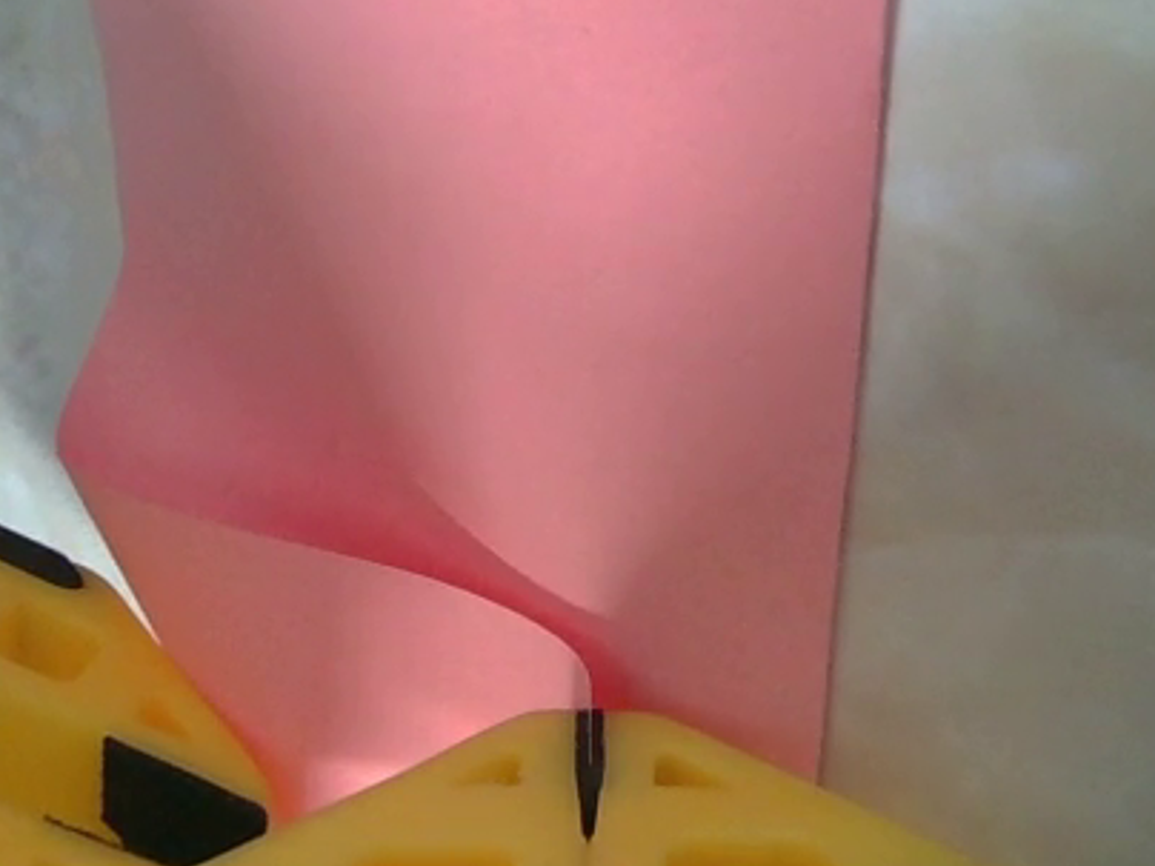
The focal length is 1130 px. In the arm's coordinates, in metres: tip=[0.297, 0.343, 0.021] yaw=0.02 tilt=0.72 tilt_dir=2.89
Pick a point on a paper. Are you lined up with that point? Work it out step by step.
Paper: at (501, 81)
Going straight down, the gripper lands at: (658, 726)
Gap right in the picture: about -0.016 m
Gap up in the picture: about 0.055 m
Picture right, in the arm's axes = (cos(yaw), sin(yaw)) = (cos(0.02), sin(0.02)) = (1.000, 0.020)
Picture up, in the arm's axes = (-sin(yaw), cos(yaw)) = (-0.020, 1.000)
Move = gap right * picture right + gap up * picture up = -0.016 * (1.000, 0.020) + 0.055 * (-0.020, 1.000) = (-0.017, 0.055) m
New position = tip + move = (0.297, 0.343) + (-0.017, 0.055) = (0.280, 0.398) m
Length of the move = sqrt((-0.017)^2 + 0.055^2) = 0.058 m
Lined up (within 0.02 m)? 0.058 >= 0.02, so no
